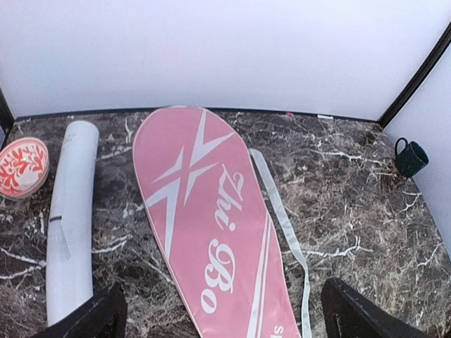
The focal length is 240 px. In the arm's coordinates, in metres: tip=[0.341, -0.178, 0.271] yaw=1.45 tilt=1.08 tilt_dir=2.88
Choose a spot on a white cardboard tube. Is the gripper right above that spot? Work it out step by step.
White cardboard tube: pixel (69, 267)
Spot straight below the gripper: (177, 316)
Offset right in the image ≈ -0.144 m
Offset up in the image ≈ 0.037 m
Image right, in the arm's axes = (cos(yaw), sin(yaw)) = (cos(1.45), sin(1.45)) = (0.121, 0.993)
Image up, in the arm's axes = (-sin(yaw), cos(yaw)) = (-0.993, 0.121)
Move = offset right × image right + offset up × image up = -0.144 × (0.121, 0.993) + 0.037 × (-0.993, 0.121) = (-0.054, -0.139) m
Goal = tip + move = (0.341, -0.178) + (-0.054, -0.139) = (0.287, -0.317) m
Length of the move = √((-0.054)² + (-0.139)²) = 0.149 m
Lined up (within 0.02 m)? 0.149 ≥ 0.02, so no
